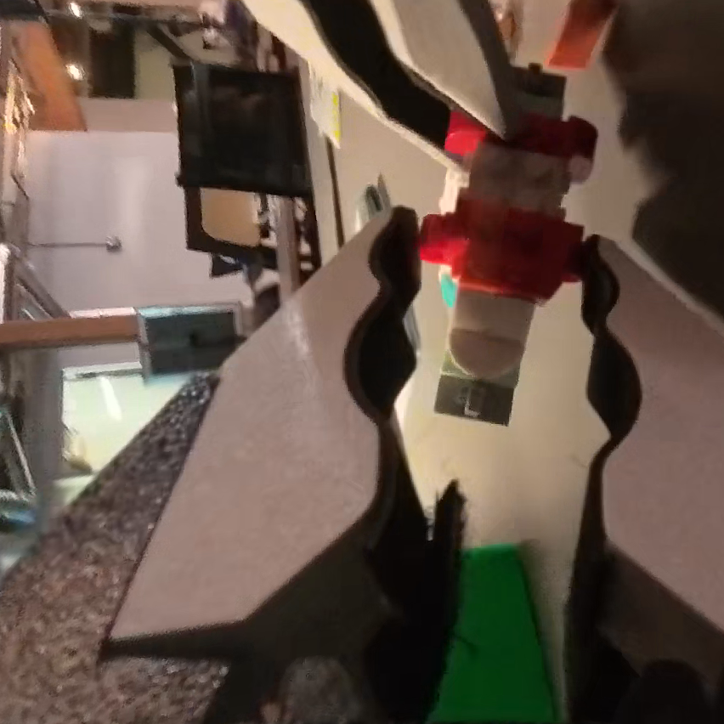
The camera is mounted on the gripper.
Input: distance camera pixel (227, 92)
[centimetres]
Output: 229.7 centimetres
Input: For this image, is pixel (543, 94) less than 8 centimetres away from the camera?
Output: no
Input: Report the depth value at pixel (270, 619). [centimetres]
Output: 6.9 centimetres
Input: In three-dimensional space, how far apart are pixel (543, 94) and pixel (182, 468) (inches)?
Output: 4.0 inches
